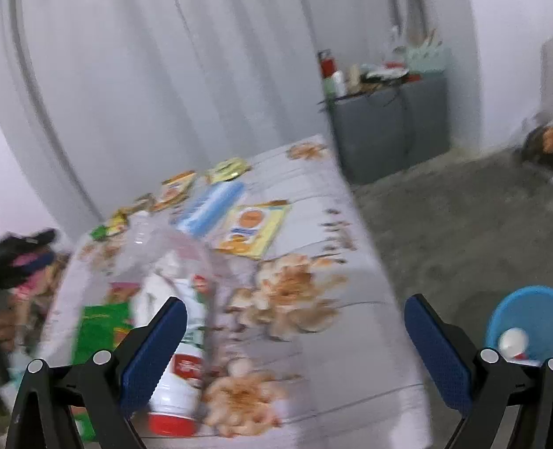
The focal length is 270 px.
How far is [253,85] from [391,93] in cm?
54.9

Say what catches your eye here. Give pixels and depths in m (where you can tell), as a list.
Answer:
- red cap [172,425]: 0.164 m
- blue bin [538,332]
- grey cabinet [390,134]: 1.027 m

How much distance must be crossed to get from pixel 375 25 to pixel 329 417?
1461 millimetres

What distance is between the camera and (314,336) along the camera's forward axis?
0.220 m

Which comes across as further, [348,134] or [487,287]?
[348,134]

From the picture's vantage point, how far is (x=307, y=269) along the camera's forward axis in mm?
284

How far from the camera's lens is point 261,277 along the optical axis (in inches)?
11.76

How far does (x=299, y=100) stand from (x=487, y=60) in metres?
0.891

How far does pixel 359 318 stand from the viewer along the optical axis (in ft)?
0.727

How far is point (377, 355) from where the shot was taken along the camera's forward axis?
0.191m

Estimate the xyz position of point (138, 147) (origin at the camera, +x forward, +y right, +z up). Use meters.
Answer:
(1.049, -0.608, 0.334)

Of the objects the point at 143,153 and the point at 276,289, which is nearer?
the point at 276,289

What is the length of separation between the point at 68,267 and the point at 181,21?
37.12 inches

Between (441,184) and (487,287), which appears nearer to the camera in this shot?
(487,287)

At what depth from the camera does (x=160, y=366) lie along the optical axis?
0.256 ft

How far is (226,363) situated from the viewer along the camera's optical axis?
0.750 ft

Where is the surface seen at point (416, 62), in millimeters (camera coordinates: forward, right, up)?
(928, 602, 722)

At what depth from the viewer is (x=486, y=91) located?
84.2cm
